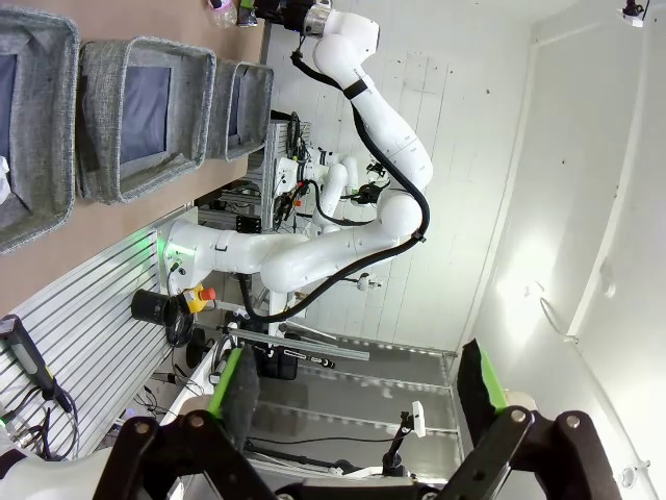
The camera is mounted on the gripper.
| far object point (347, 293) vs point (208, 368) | Point (347, 293). |
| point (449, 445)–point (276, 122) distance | 3.1 meters. |
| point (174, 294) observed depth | 1.0 meters. |
